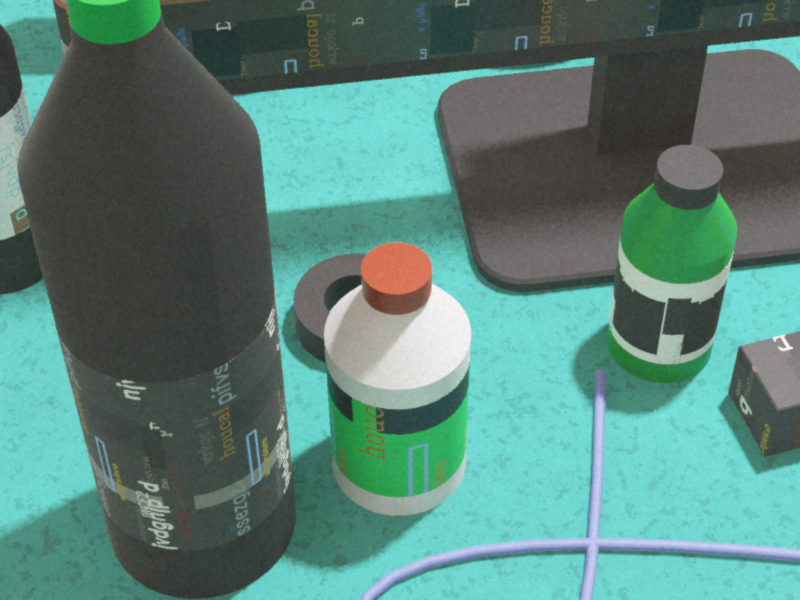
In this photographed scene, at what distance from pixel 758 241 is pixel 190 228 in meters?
0.40

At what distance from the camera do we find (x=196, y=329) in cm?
58.9

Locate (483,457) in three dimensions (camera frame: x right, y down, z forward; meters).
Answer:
(0.041, 0.077, 0.773)

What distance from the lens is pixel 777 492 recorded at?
2.485 feet

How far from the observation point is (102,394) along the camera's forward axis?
2.034 ft

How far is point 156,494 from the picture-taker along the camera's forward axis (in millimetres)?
661

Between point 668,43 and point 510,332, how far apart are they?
0.17 metres

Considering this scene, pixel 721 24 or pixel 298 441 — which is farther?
pixel 721 24

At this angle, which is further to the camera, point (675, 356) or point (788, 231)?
point (788, 231)

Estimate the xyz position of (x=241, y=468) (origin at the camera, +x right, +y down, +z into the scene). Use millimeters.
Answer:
(-66, 70, 662)

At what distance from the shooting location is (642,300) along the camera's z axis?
76.5 centimetres

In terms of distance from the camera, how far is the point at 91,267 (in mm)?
562

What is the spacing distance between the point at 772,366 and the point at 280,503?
9.63 inches

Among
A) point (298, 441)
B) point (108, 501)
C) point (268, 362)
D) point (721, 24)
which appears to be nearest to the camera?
point (268, 362)

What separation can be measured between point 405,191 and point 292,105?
100mm

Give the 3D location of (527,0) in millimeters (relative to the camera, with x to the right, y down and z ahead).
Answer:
(64, -151, 801)

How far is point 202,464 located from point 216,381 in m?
0.05

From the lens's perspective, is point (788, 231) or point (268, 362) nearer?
point (268, 362)

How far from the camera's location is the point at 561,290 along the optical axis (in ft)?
2.78

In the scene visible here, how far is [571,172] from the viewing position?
89.3 cm

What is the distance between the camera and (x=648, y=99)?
877 mm

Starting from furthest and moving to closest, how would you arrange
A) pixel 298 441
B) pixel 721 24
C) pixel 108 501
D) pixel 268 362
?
pixel 721 24
pixel 298 441
pixel 108 501
pixel 268 362

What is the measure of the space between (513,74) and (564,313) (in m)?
0.18
